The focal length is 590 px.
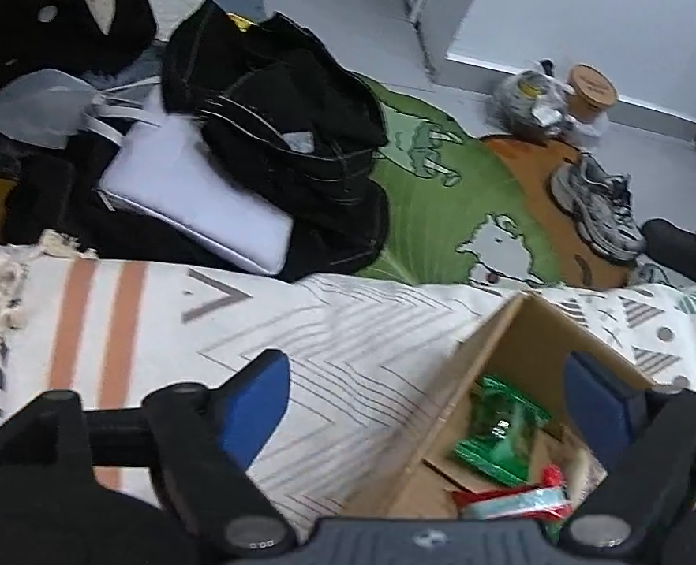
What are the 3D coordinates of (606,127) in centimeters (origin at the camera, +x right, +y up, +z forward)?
(64.2, 38.3, 132.7)

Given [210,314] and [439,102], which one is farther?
[439,102]

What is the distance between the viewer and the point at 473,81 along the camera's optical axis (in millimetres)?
1350

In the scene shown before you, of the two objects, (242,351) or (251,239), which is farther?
(251,239)

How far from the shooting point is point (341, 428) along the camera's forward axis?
0.339 m

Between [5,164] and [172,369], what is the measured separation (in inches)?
29.93

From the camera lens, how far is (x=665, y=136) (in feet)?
5.098

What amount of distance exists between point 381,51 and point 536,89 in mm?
403

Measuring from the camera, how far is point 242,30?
0.916 m

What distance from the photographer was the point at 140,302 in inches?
13.67

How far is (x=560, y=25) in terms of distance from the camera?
4.066 feet

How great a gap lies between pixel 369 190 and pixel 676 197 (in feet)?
3.083

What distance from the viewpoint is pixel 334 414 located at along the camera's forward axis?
342 mm

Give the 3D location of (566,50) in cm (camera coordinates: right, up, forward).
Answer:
(53.7, 57.6, 130.2)

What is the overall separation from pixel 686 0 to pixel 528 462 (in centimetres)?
136.9

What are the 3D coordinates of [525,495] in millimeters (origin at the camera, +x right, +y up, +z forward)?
(98, -124, 310)

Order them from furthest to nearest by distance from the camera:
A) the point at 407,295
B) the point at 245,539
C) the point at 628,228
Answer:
the point at 628,228
the point at 407,295
the point at 245,539

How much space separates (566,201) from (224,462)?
3.988ft

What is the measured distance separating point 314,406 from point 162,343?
0.319 ft

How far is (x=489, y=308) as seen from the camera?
0.415 m

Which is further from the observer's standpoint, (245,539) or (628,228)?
(628,228)

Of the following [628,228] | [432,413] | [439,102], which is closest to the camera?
[432,413]

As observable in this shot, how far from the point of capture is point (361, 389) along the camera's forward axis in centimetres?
35.5
